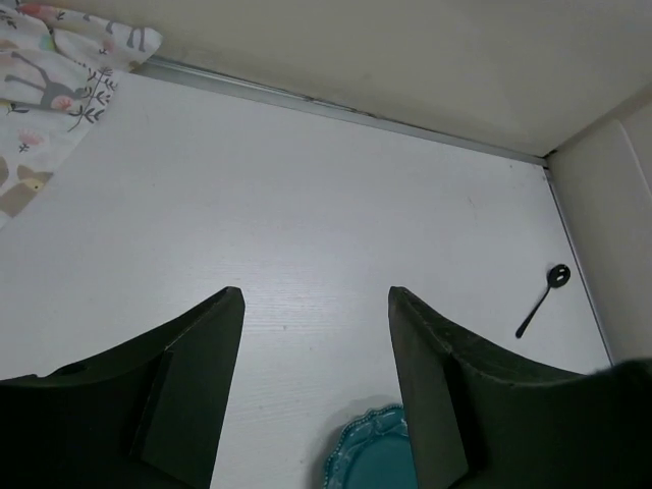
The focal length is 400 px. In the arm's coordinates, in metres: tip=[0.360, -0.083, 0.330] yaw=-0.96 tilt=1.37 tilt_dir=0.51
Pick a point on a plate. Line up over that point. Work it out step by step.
Plate: at (372, 455)
Spot straight below the gripper: (187, 387)
Error right in the image ≈ 0.217 m
Error up in the image ≈ -0.065 m
Image right, in the arm's axes = (cos(yaw), sin(yaw)) = (cos(-0.96), sin(-0.96)) = (0.574, -0.819)
Image up, in the arm's axes = (-sin(yaw), cos(yaw)) = (0.819, 0.574)
Move = error right × image right + error up × image up = 0.217 × (0.574, -0.819) + (-0.065) × (0.819, 0.574) = (0.071, -0.215) m
Target = tip + move = (0.360, -0.083) + (0.071, -0.215) = (0.431, -0.298) m
Distance to move = √(0.071² + (-0.215)²) = 0.226 m
Lined up to begin with (within 0.02 m)? 0.226 ≥ 0.02, so no
